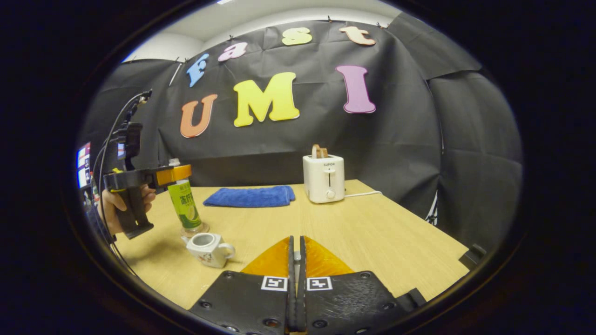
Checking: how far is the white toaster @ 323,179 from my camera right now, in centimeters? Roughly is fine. 50 cm
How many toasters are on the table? Just one
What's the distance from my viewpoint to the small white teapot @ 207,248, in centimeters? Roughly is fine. 19 cm
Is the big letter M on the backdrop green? No, the big letter M is yellow.
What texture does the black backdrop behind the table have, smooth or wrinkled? Wrinkled
